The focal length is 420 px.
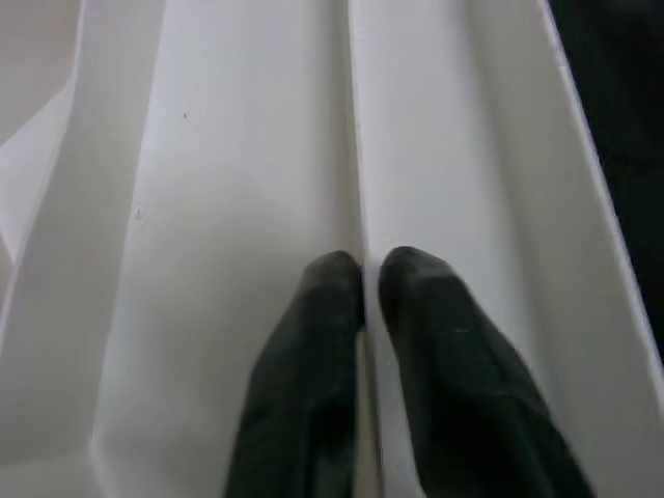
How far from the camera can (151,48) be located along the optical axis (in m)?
0.157

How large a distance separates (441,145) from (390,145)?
16 millimetres

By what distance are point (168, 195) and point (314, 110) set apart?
2.21 inches

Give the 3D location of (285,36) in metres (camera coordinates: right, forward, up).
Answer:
(-0.017, 0.155, 0.078)

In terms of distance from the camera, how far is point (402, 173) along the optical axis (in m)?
0.126

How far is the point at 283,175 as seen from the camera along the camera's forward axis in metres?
0.133

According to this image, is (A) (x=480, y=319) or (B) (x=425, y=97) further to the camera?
(B) (x=425, y=97)

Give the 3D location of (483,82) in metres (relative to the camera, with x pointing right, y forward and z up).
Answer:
(0.051, 0.139, 0.055)

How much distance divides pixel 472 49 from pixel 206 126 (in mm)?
94

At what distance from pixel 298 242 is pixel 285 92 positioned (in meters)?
0.060

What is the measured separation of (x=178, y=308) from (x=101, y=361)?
24mm

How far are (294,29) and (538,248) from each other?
0.377 ft

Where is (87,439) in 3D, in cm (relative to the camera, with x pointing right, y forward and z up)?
(-6.1, 10.6, -4.8)

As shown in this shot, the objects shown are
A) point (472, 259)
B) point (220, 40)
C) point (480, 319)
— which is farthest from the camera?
point (220, 40)

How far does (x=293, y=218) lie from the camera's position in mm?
125

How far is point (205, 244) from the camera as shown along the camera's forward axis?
0.127 meters

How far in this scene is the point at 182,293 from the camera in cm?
12.1

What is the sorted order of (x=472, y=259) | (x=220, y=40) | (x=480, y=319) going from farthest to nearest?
(x=220, y=40), (x=472, y=259), (x=480, y=319)

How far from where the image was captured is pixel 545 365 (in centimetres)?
9.8

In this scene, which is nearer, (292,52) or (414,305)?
(414,305)

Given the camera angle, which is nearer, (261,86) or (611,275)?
(611,275)

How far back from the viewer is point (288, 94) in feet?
0.485

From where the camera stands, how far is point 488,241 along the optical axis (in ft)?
0.383
